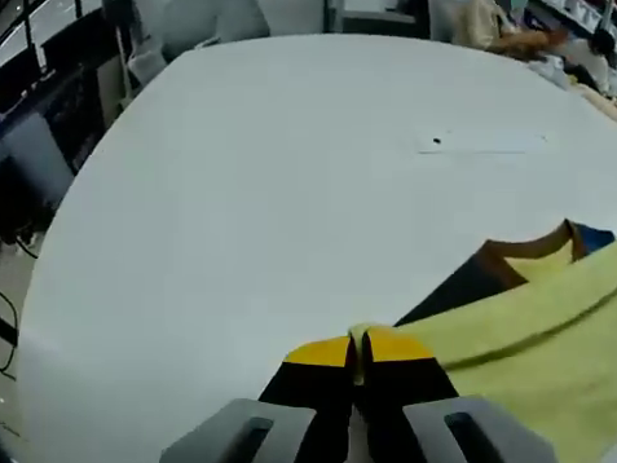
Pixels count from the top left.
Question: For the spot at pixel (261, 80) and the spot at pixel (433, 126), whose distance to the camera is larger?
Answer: The spot at pixel (261, 80)

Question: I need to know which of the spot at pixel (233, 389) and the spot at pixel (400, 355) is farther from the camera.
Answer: The spot at pixel (233, 389)

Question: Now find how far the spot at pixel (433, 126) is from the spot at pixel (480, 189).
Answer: 0.119 meters

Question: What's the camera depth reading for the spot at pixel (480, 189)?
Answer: 0.227 meters

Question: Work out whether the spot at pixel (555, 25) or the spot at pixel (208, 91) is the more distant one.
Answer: The spot at pixel (555, 25)

